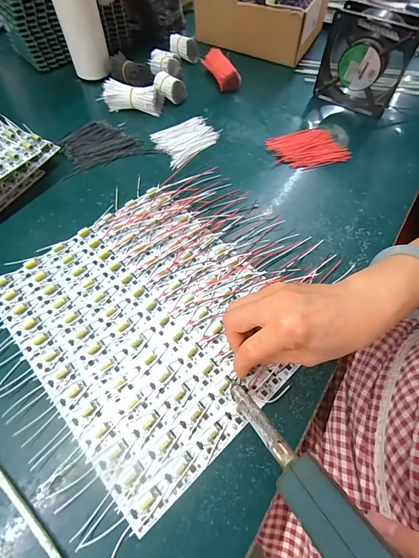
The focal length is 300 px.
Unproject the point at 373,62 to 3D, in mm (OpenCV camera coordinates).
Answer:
(238, -313, 431)

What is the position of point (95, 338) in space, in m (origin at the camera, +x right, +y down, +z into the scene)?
(-0.116, 0.061, 0.302)

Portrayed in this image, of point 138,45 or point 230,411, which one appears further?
point 138,45

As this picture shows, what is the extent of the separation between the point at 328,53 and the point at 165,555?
67.8cm

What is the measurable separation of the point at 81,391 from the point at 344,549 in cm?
23.2

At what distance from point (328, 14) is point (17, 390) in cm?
83.7

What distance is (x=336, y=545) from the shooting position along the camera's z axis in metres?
0.135

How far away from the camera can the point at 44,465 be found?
0.247 meters

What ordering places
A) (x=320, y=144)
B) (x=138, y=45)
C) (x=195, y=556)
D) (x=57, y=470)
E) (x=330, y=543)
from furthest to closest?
(x=138, y=45), (x=320, y=144), (x=57, y=470), (x=195, y=556), (x=330, y=543)

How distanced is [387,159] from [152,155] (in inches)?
13.70

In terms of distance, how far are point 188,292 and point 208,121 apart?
11.92 inches

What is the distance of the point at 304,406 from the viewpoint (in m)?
0.273

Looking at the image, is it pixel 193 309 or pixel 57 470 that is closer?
pixel 57 470

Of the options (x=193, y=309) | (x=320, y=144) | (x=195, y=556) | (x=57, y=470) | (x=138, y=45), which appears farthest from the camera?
(x=138, y=45)

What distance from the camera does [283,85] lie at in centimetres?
52.3

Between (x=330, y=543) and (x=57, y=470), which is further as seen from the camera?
(x=57, y=470)

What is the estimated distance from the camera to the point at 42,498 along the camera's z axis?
235 mm

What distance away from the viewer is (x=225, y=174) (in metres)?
0.420

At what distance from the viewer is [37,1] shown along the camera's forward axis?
46.5cm

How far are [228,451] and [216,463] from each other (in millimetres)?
14

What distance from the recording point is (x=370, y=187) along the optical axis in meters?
0.415

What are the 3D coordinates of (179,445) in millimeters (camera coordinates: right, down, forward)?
(-26, 145, 256)

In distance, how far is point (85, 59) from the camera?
0.508 metres
